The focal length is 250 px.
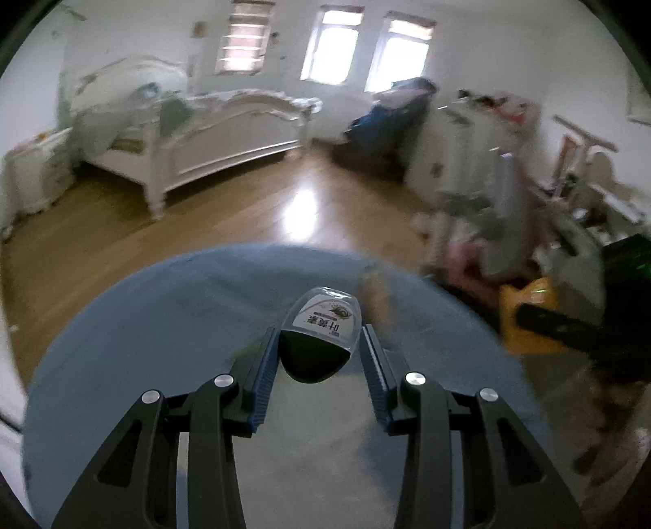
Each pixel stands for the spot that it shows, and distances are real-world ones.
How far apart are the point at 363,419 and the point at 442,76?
345.8cm

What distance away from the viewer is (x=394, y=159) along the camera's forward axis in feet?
8.278

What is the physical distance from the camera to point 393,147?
95.33 inches

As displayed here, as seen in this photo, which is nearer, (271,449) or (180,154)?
(271,449)

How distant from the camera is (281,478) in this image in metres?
0.130

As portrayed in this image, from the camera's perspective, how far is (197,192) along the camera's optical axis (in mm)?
1561

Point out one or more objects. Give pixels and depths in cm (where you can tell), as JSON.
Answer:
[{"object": "white bed", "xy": [228, 134], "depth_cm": 144.8}, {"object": "round blue table", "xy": [163, 326], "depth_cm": 19.6}, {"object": "orange bag", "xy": [525, 296]}, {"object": "small clear bottle", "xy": [326, 318]}]

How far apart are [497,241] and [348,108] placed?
315.4 cm

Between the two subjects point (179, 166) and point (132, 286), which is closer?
point (132, 286)

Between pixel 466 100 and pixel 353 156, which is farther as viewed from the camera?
pixel 353 156

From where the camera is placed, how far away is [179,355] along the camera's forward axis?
0.598 feet

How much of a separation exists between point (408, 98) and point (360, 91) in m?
1.016

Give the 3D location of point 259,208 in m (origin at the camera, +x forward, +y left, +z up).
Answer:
(1.534, 0.381, 0.399)

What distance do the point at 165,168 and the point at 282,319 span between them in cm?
132.8

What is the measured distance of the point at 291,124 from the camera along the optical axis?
210.6cm

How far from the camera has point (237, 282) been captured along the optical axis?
0.841 ft

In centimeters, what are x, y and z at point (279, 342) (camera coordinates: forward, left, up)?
(11.1, 1.8, -3.2)

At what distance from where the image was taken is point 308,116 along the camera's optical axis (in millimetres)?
2292
